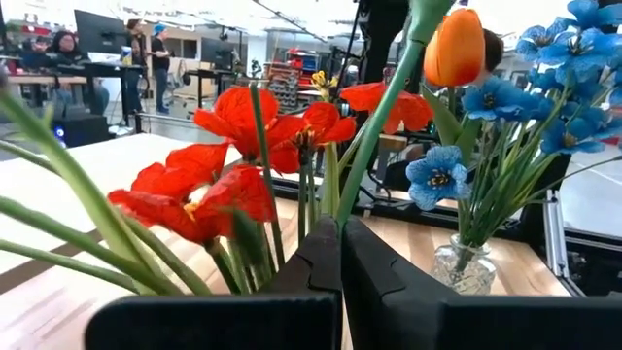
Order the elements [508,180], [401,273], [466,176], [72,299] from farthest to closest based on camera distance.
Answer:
[72,299]
[508,180]
[466,176]
[401,273]

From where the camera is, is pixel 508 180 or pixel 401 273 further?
pixel 508 180

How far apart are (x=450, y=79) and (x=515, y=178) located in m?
0.106

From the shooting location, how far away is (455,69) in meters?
0.190

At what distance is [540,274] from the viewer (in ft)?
1.640

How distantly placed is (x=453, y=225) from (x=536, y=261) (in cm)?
14.7

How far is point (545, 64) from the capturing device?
177 mm

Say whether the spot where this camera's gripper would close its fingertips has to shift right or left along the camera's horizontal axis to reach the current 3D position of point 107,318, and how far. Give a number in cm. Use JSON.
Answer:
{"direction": "left", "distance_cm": 3.3}

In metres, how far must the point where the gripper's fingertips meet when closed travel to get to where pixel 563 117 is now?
0.191

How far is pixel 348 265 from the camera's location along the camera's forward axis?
88mm

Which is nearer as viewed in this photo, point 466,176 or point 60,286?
point 466,176

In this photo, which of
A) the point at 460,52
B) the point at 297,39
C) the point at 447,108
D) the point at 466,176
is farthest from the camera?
the point at 297,39

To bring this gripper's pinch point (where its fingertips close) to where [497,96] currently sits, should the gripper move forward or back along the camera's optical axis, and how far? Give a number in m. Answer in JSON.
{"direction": "forward", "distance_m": 0.085}

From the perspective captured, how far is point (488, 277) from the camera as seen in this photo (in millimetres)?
283

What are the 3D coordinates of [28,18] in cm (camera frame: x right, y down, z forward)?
(-282.8, -157.7, 310.7)

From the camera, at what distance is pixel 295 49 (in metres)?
4.599

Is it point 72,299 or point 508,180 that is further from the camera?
point 72,299

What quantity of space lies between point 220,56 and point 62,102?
2065 millimetres

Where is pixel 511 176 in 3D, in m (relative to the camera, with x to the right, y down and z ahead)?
(0.156, -0.001, 0.245)

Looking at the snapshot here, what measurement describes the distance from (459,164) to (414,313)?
0.115m

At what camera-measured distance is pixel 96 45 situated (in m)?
3.205

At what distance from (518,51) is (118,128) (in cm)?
398.2

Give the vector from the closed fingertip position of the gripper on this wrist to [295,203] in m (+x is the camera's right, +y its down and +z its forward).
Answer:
(-0.047, 0.037, 0.568)

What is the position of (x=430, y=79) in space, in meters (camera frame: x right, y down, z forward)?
(0.076, -0.064, 0.202)

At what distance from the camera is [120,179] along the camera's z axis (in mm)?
330

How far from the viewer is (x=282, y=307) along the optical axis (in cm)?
3.5

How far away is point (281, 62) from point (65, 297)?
459.4 cm
